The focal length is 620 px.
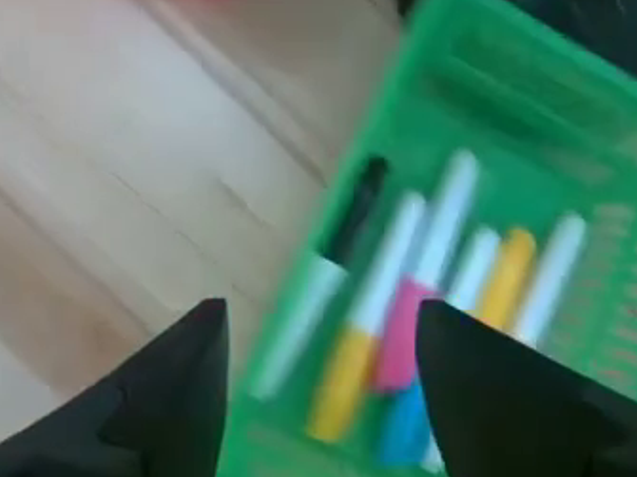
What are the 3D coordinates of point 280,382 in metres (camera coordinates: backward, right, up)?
(-0.205, -0.013, -0.048)

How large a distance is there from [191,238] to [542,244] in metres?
0.127

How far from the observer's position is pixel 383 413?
0.216 m

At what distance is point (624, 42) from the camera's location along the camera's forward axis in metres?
0.206

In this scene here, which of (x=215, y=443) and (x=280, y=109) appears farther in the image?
(x=280, y=109)

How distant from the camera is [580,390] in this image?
74mm

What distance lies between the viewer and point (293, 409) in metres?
0.210

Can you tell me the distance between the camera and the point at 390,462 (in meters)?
0.211

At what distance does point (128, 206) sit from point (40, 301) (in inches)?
1.62

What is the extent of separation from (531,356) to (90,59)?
170mm

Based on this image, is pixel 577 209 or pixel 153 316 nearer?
pixel 153 316

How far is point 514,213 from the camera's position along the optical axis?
230mm

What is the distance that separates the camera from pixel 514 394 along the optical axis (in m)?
0.075

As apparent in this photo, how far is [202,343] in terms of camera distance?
3.40 inches

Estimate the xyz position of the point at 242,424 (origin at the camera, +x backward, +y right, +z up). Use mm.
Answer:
(-202, -25, -61)

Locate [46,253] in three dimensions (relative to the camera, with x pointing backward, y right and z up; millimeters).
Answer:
(-192, -88, -5)

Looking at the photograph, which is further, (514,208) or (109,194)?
(514,208)

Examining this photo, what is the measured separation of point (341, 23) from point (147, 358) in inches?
6.58

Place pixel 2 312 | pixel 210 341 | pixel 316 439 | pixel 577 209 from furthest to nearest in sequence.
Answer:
pixel 577 209 → pixel 316 439 → pixel 2 312 → pixel 210 341

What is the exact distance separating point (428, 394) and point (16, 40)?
172 millimetres

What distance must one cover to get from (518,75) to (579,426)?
14.7 cm

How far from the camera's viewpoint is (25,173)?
19.1 centimetres

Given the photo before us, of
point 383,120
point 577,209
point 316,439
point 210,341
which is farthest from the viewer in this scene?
point 577,209
